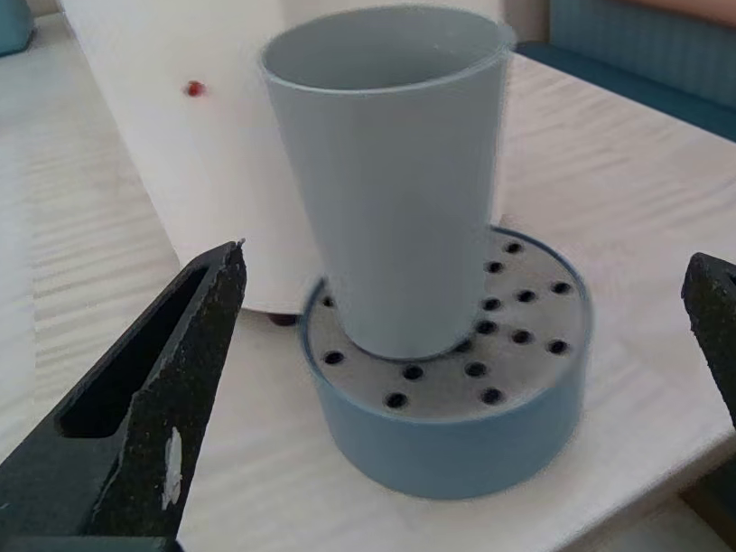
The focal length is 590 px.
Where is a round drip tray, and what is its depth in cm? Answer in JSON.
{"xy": [452, 422], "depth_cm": 20.5}
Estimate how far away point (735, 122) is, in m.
1.01
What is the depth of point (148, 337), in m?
0.10
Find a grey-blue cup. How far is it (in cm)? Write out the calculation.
Position in the image: (385, 74)
Endpoints: (351, 338), (392, 7)
Span in pixels = √((392 − 351)² + (338 − 7)²) = 334 px
Physical span ≈ 12.2 cm
Depth = focal length × physical span ÷ span in pixels = 590 × 12.2 ÷ 334 = 21.6 cm
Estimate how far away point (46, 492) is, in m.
0.07
